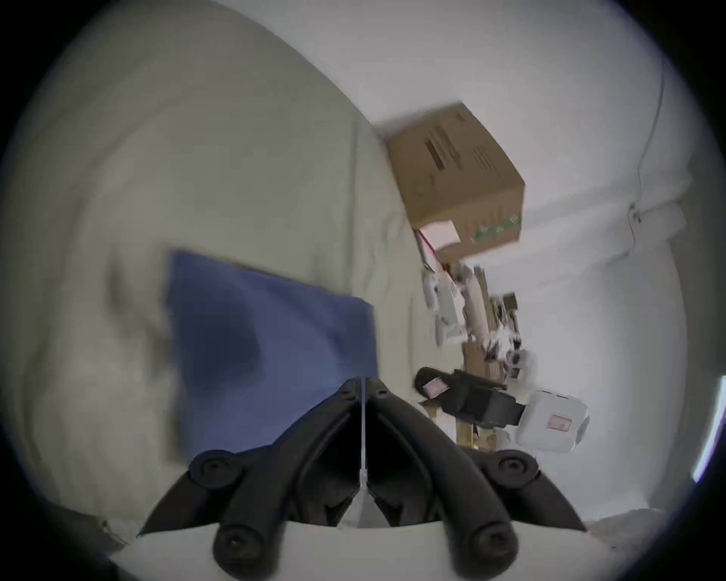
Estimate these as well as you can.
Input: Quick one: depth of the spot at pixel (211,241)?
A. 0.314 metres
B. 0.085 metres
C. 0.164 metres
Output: C
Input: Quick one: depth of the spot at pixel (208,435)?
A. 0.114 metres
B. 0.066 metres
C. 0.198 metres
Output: A
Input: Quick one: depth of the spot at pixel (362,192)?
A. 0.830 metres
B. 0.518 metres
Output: B
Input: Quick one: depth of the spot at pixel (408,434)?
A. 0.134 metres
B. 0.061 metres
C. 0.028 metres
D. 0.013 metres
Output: B
